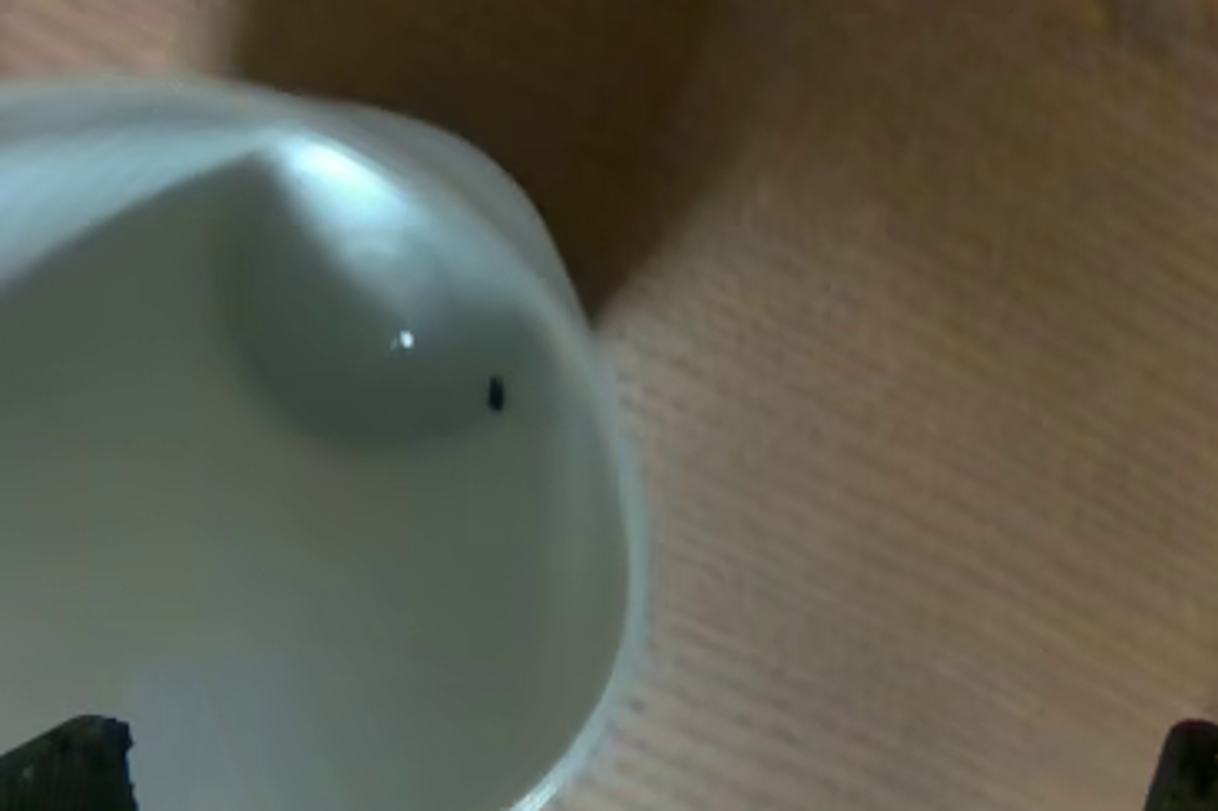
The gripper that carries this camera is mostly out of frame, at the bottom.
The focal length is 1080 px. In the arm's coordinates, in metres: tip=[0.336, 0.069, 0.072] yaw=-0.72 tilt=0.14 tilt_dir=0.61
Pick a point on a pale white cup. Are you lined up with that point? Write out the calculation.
Pale white cup: pixel (312, 494)
Spot straight below the gripper: (603, 449)
Error right in the picture ≈ -0.042 m
Error up in the picture ≈ 0.001 m
Picture right, in the arm's axes = (cos(yaw), sin(yaw)) = (cos(-0.72), sin(-0.72)) = (0.752, -0.659)
Picture up, in the arm's axes = (-sin(yaw), cos(yaw)) = (0.659, 0.752)
Move = error right · picture right + error up · picture up = -0.042 · (0.752, -0.659) + 0.001 · (0.659, 0.752) = (-0.031, 0.028) m
Target = tip + move = (0.336, 0.069) + (-0.031, 0.028) = (0.305, 0.097) m
Distance to move = √((-0.031)² + 0.028²) = 0.042 m
Lined up (within 0.02 m)? 0.042 ≥ 0.02, so no
